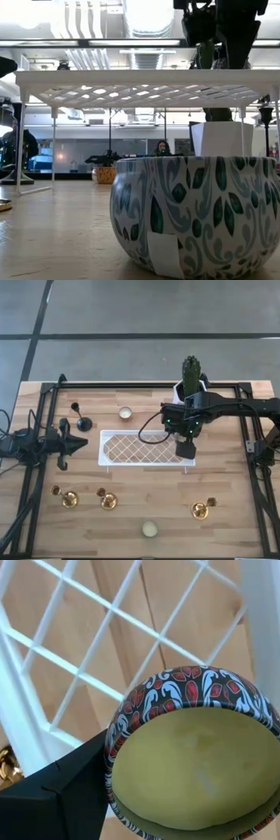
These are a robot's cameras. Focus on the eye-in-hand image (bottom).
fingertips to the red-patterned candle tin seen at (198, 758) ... 18mm
